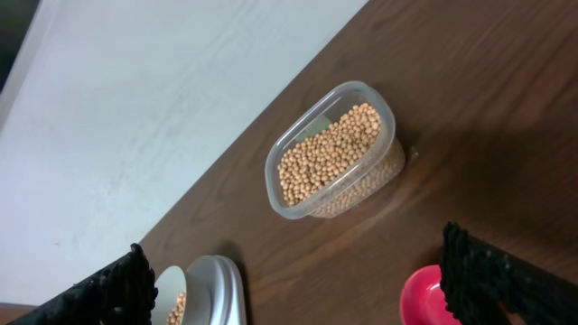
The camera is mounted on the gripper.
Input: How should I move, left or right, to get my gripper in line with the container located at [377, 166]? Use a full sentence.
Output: The side of the gripper that the container located at [377, 166] is on is the right.
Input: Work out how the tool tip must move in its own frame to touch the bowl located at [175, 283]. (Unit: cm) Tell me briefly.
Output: It's 16.6 centimetres left, 27.4 centimetres down and 24.6 centimetres forward.
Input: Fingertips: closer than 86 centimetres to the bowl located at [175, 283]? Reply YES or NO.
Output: YES
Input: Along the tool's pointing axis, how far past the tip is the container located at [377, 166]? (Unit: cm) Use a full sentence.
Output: The forward distance from the fingertips along the gripper's pointing direction to the container located at [377, 166] is 18.5 centimetres.
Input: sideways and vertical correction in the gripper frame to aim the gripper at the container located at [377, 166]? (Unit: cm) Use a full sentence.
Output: It's 8.8 centimetres right and 5.1 centimetres down in the gripper's frame.
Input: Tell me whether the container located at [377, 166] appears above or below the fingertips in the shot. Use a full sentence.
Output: In the shot, the container located at [377, 166] is above the fingertips.
